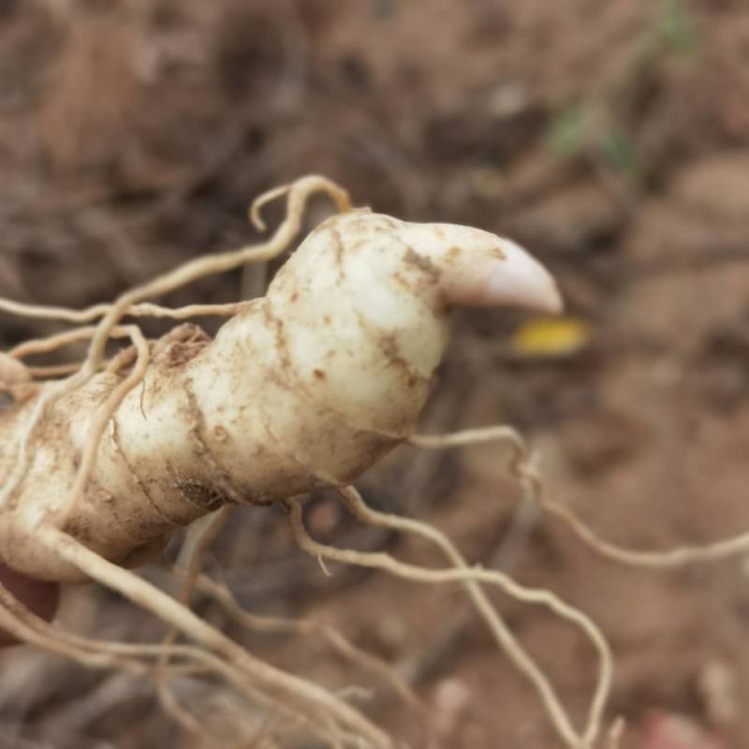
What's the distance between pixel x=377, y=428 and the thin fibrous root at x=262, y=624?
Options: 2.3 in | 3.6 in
2.3 in
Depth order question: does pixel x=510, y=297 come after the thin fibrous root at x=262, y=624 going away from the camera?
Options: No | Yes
No
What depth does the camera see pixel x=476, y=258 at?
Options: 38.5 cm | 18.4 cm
18.4 cm
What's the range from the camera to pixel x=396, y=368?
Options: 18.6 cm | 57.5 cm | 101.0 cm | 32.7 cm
18.6 cm
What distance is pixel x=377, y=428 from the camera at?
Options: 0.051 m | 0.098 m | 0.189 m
0.189 m
